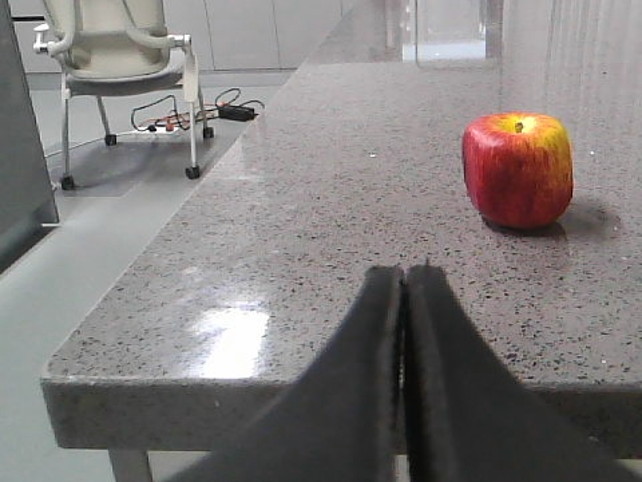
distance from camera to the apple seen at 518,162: 0.383 m
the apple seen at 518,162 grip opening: 0.064 m
